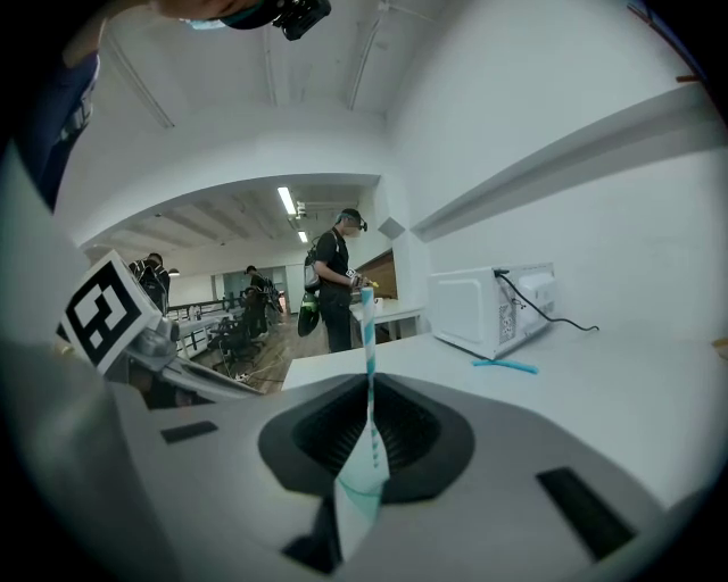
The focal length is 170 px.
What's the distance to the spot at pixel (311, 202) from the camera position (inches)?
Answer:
It's 128.4 in away.
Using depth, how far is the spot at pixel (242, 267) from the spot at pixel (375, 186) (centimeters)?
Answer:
Approximately 481.9 cm.
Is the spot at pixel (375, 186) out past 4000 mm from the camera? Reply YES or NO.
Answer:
NO
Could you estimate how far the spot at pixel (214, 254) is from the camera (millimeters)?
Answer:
Maybe 4344 mm.
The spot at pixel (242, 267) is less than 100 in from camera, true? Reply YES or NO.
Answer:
NO
